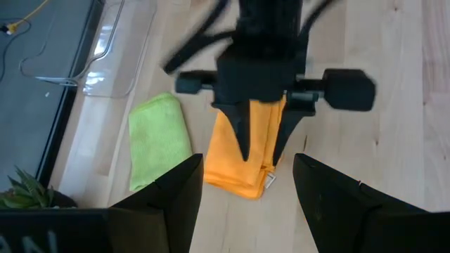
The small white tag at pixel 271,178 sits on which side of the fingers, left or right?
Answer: Right
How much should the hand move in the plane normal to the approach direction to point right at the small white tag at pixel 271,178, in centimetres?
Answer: Right: 5.2 centimetres, then down: 12.1 centimetres
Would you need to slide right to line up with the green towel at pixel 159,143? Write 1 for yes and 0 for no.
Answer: 0
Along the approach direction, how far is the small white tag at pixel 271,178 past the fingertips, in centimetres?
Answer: 18.4 centimetres
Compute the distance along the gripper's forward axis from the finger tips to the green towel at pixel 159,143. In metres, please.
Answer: 0.249 metres
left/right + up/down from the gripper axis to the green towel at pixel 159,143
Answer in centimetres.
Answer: Left: 12.2 centimetres, then down: 9.5 centimetres
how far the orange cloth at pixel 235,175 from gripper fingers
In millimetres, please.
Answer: 211 millimetres
